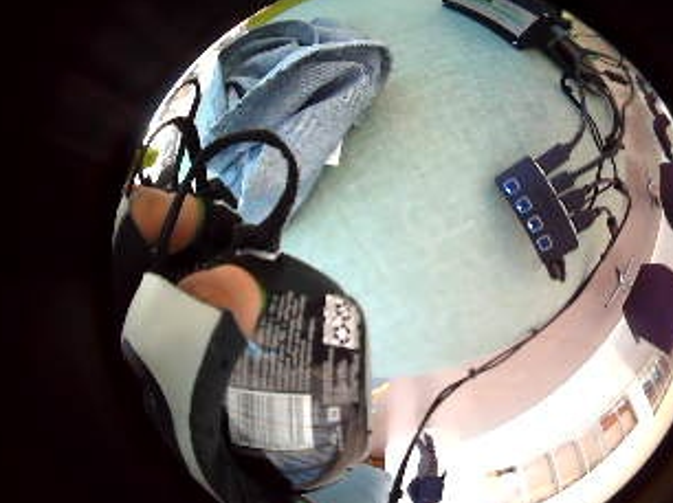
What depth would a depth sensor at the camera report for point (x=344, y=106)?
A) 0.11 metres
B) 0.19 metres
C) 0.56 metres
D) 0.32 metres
A
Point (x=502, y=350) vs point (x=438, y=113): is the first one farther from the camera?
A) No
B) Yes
B
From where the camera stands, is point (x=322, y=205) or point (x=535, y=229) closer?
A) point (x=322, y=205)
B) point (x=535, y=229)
B
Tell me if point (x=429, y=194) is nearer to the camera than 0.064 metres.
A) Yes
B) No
B
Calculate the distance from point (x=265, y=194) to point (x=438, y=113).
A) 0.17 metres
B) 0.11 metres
A
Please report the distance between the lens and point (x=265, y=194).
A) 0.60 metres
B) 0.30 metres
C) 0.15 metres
C
